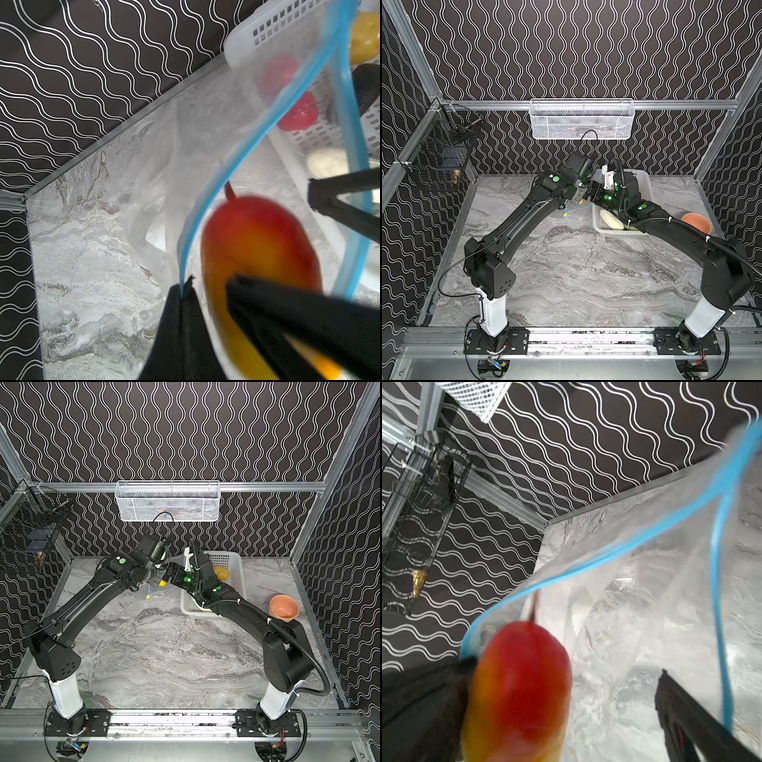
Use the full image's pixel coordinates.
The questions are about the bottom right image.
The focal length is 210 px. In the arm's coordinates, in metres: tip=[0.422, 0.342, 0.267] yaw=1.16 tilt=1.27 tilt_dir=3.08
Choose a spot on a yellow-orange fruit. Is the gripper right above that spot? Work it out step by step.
Yellow-orange fruit: pixel (522, 678)
Where the gripper would land: (559, 687)
Gap right in the image ~ 0.001 m
Gap up in the image ~ 0.001 m
Image right, in the arm's axes = (cos(yaw), sin(yaw)) = (cos(1.16), sin(1.16)) = (0.399, 0.917)
Image up, in the arm's axes = (-sin(yaw), cos(yaw)) = (-0.917, 0.399)
Move = gap right * image right + gap up * image up = 0.001 * (0.399, 0.917) + 0.001 * (-0.917, 0.399) = (-0.001, 0.001) m
Goal = tip + move = (0.422, 0.342) + (-0.001, 0.001) = (0.421, 0.343) m
Length of the move = sqrt((-0.001)**2 + 0.001**2) = 0.001 m
Lined up (within 0.02 m)? 0.001 < 0.02, so yes
